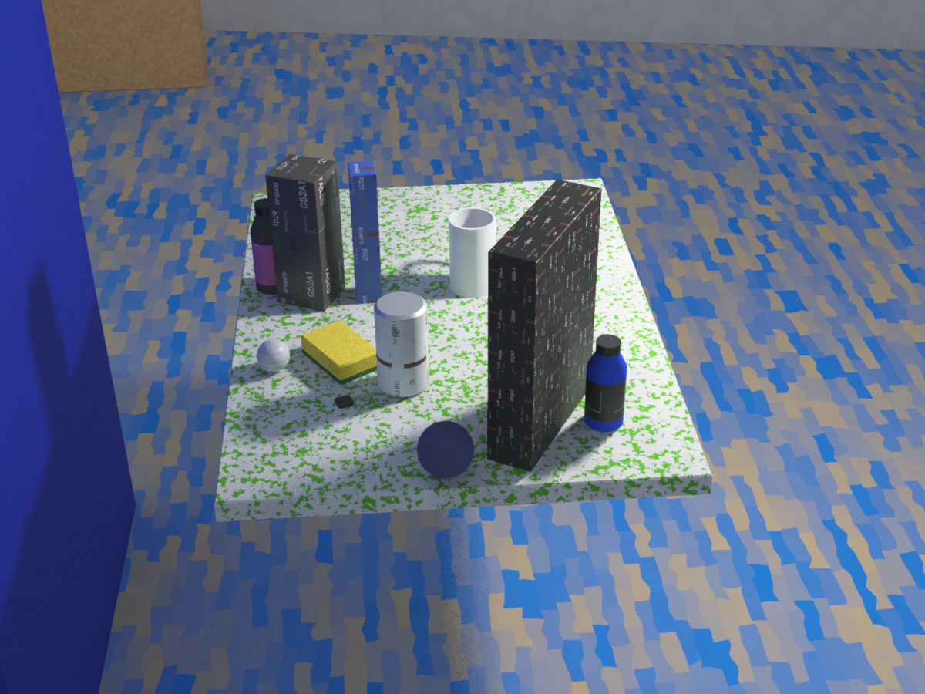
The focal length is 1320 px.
Prompt: Not the pixel distance, the real one: how far is the bottle near x=605, y=385 from pixel x=287, y=273, in feet? Return JSON.
Response: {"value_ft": 1.7}

Prompt: Quick one: depth of the box near x=540, y=321, in feet? Return JSON.
Response: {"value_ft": 4.8}

Prompt: Out of pixel x=593, y=254 and the mug near x=470, y=250, which one is the farther away? Return JSON.
Response: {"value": "mug near x=470, y=250"}

